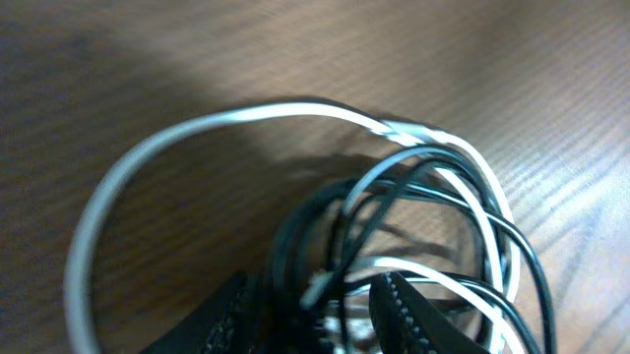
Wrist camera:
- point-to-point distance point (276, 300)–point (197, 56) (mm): 78
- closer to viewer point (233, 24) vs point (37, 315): point (37, 315)
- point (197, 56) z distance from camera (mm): 95
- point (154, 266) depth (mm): 89
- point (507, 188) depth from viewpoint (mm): 150
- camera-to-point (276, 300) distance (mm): 100
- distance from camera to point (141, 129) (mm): 89
